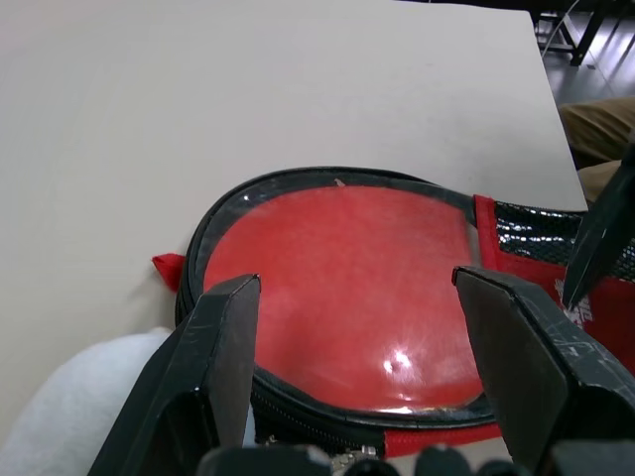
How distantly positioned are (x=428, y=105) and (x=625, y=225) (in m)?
0.20

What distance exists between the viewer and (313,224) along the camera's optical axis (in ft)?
0.63

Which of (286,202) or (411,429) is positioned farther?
(286,202)

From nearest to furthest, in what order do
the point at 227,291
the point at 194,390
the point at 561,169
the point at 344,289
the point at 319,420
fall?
the point at 194,390, the point at 227,291, the point at 319,420, the point at 344,289, the point at 561,169

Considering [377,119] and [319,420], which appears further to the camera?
[377,119]

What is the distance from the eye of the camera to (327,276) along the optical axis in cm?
17.7

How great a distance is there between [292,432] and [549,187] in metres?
0.23

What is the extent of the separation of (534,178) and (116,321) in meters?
0.27

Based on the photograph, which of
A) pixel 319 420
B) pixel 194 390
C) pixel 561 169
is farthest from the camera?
pixel 561 169

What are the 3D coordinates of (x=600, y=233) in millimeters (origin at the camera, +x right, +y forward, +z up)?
(114, 156, 4)

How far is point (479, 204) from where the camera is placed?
0.21 m

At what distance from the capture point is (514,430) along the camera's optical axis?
7.2cm

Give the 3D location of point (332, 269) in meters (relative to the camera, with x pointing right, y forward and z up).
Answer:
(0.006, 0.180, -0.013)

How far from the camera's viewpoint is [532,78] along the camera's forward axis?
352mm

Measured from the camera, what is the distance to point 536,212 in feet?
0.70

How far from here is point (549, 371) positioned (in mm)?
63

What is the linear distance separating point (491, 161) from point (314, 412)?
8.83 inches

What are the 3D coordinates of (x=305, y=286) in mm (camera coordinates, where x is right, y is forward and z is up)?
(-6, 172, -19)

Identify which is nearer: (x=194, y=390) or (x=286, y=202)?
(x=194, y=390)

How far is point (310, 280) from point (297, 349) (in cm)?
3.5

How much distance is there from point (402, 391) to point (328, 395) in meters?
0.03

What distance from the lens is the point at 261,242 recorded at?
0.18 metres

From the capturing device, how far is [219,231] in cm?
18.3
